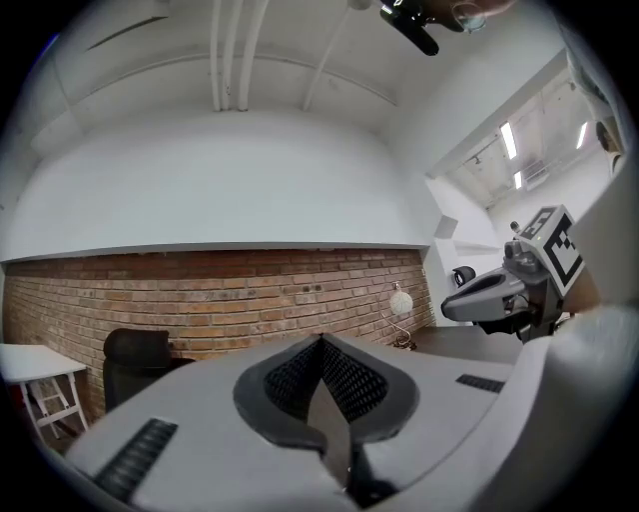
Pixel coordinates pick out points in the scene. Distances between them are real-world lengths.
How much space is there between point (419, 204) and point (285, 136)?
53.36 inches

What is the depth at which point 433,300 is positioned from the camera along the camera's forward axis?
1.136m

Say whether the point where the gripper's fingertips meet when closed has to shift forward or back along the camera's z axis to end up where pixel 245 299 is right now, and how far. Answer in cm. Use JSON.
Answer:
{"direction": "forward", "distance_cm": 59.7}

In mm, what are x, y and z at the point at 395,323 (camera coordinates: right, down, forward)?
(541, 478, 959)

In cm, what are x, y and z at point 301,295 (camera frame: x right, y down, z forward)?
(-10.5, 21.5, 81.3)

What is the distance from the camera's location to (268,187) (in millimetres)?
807

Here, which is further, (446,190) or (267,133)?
(446,190)

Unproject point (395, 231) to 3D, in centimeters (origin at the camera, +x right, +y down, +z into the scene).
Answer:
(57.7, -19.2, 106.8)

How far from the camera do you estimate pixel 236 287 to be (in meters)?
0.710

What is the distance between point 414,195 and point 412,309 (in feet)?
3.529

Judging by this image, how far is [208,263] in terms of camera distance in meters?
0.693

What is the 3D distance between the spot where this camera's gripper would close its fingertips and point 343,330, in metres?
0.819

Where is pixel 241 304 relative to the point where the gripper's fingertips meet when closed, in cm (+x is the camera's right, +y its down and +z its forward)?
(-40.6, 18.8, 58.1)

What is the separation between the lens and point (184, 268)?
0.637 metres

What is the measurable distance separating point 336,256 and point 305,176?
0.576 metres

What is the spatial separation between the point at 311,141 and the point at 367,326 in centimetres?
149.4

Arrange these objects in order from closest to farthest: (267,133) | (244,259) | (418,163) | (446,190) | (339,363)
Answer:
(339,363), (244,259), (267,133), (418,163), (446,190)

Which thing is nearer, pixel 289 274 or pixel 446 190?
pixel 289 274

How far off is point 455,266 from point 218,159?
6.914 feet

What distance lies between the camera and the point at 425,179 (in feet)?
3.876

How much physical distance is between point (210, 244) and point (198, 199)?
0.897ft

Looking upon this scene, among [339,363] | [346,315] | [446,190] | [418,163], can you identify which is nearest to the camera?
[339,363]

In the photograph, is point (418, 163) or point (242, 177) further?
point (418, 163)

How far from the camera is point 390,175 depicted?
136.1 cm

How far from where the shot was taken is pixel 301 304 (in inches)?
31.36

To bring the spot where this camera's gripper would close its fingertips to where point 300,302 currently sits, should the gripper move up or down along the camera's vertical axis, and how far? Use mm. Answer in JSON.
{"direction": "down", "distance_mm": 197}

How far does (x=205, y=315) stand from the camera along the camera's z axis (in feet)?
2.002
